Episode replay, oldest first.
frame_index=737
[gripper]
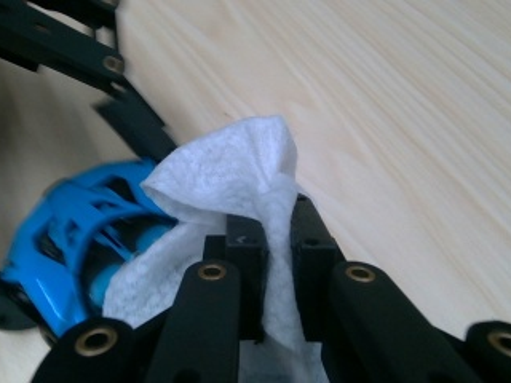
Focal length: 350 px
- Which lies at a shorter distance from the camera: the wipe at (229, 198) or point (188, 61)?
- The wipe at (229, 198).
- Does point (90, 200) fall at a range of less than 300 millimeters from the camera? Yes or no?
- Yes.
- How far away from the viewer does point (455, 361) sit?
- 49 millimeters.
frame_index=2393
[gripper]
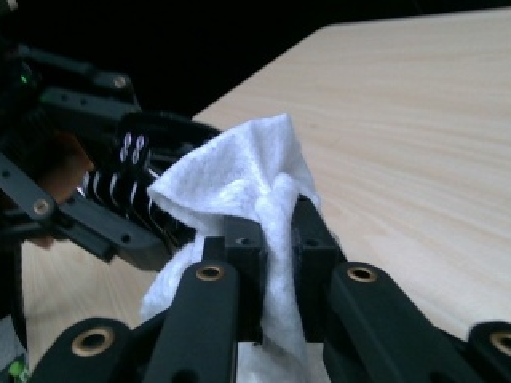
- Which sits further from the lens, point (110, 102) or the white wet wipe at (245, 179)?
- Point (110, 102).
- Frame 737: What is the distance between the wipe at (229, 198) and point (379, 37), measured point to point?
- 174 millimeters.
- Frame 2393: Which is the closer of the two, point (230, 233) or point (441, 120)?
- Point (230, 233).
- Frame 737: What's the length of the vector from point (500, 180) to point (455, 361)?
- 153 millimeters.
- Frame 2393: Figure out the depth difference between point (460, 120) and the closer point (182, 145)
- 165 millimeters.
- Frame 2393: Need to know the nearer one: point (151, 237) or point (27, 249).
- Point (151, 237).
